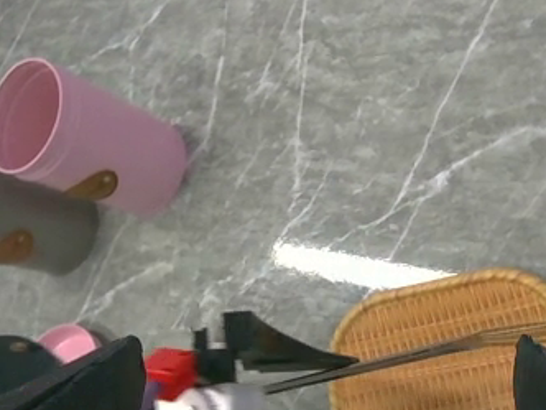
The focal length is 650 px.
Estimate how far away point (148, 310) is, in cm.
66.4
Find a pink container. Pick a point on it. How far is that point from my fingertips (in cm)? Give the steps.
Where the fingertips would meet: at (324, 353), depth ~ 14.9 cm
Pink container: at (63, 135), depth ~ 54.5 cm
Forward = object depth - fingertip depth = 54.5 - 14.9 = 39.6 cm
Right of the fingertips ~ -23.6 cm
Down from the fingertips ~ -13.5 cm
Total distance = sqrt(forward**2 + right**2 + down**2) = sqrt(39.6**2 + (-23.6)**2 + (-13.5)**2) = 48.0 cm
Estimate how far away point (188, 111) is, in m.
0.686
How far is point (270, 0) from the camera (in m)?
0.658
